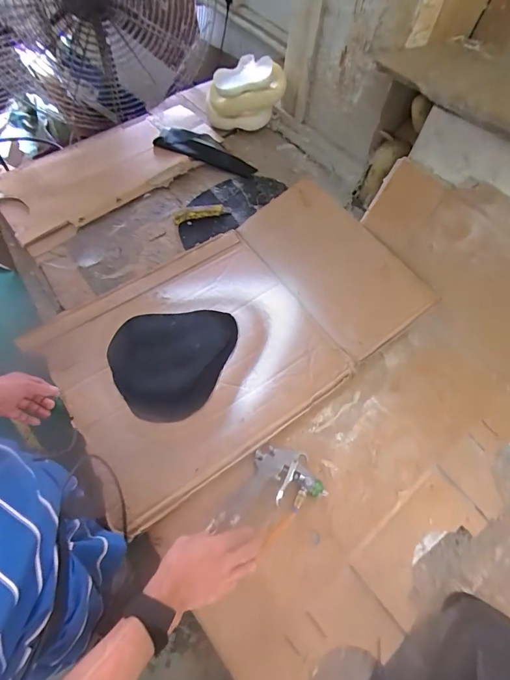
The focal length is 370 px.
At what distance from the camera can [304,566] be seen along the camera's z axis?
0.609m

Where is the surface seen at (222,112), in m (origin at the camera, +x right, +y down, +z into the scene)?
(-0.098, -0.693, 1.118)

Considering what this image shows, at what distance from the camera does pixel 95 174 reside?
1.046 meters

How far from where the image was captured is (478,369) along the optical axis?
79.4 centimetres

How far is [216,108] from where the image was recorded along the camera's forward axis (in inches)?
44.44

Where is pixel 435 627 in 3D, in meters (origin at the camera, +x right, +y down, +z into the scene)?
(0.289, 0.460, 0.587)

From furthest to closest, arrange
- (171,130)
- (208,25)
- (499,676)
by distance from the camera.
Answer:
(208,25) → (171,130) → (499,676)

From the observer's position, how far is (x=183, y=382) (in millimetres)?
757

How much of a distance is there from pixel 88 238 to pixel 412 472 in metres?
0.905

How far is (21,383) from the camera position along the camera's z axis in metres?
0.640

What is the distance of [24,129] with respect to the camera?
1952mm

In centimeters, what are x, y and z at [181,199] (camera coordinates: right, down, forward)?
(-19.9, -38.0, 99.1)

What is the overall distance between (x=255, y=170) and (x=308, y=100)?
221 mm

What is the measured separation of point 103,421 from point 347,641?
1.826ft

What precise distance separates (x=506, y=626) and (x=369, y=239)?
765 millimetres

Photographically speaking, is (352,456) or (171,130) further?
(171,130)

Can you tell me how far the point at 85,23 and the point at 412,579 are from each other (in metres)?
1.548

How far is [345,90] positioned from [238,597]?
1134 millimetres

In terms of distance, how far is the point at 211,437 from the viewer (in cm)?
70.0

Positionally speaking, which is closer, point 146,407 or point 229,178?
point 146,407

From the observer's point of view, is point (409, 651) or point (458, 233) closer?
point (409, 651)

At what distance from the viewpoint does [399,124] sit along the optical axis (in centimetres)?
92.3

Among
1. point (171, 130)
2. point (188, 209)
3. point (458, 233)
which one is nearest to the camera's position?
point (458, 233)
